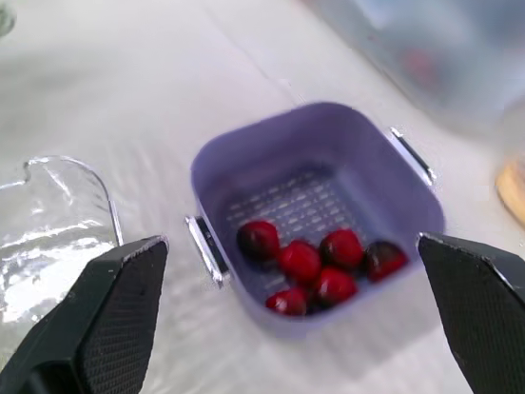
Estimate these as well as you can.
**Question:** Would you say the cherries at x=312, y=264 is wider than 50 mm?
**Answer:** No

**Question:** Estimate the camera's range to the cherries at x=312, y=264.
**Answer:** It's roughly 264 mm from the lens.

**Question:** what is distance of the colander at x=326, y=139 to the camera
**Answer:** I'd estimate 316 mm.

